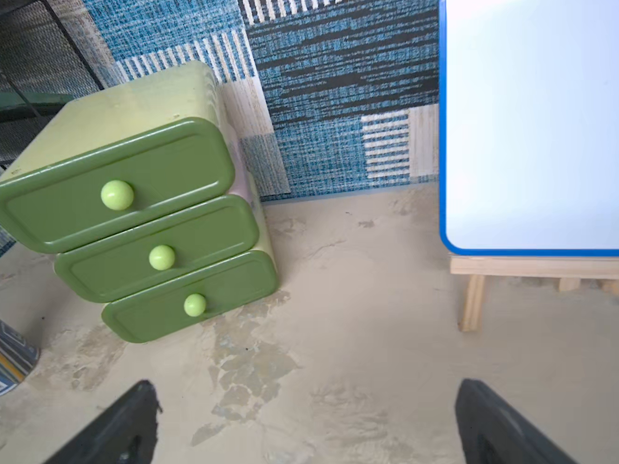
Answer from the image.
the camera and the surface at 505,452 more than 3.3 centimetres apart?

yes

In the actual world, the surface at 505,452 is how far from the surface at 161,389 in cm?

Around 36.7 centimetres.

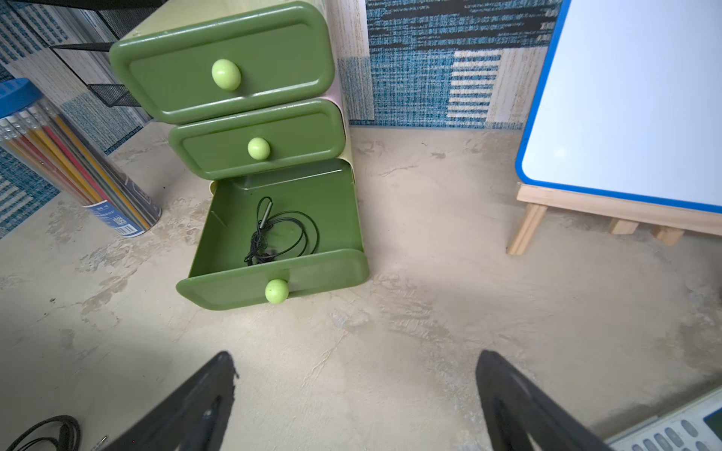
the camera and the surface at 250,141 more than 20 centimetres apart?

yes

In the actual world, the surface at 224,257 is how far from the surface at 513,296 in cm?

Around 35.8 centimetres.

